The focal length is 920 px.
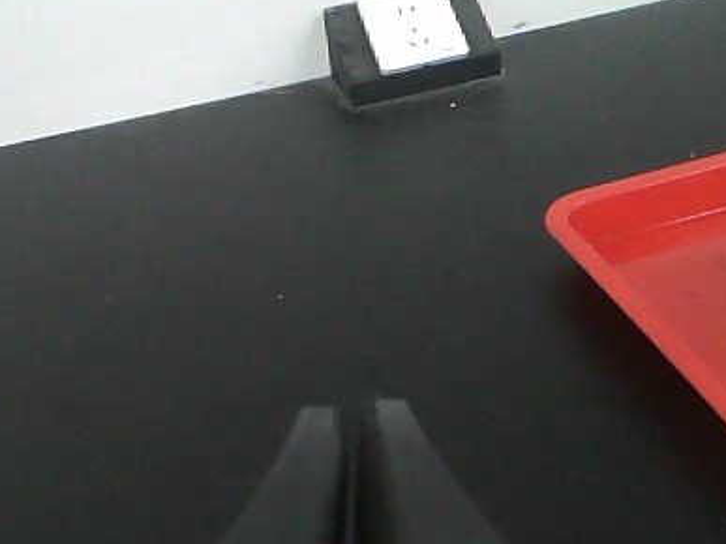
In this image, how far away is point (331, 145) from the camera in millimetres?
789

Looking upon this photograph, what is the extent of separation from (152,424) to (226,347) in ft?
0.236

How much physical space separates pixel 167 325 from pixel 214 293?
0.041 m

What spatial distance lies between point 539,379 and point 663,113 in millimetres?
345

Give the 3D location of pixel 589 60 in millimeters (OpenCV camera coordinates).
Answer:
(214, -199, 866)

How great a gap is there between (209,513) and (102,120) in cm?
52.7

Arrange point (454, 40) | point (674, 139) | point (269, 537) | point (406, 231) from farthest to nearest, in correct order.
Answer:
point (454, 40) > point (674, 139) > point (406, 231) > point (269, 537)

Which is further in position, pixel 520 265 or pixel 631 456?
pixel 520 265

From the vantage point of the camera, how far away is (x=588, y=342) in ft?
1.747

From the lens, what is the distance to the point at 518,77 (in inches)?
33.75

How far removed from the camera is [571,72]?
2.789ft

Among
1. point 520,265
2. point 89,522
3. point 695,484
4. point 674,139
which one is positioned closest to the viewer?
point 695,484

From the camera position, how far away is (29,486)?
0.497m

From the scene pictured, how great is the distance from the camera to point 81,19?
2.738 feet

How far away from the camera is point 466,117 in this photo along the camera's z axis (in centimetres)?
80.2

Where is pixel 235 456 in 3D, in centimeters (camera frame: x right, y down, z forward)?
(-6.8, 9.8, 49.6)

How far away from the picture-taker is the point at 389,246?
2.122 feet

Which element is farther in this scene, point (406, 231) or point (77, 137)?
point (77, 137)

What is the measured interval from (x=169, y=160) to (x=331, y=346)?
0.316 metres

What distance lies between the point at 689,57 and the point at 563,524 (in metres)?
0.557

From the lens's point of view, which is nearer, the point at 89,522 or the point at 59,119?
the point at 89,522

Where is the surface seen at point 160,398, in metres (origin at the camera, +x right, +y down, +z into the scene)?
(-0.118, 0.074, 0.544)

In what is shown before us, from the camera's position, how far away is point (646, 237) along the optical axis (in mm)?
609
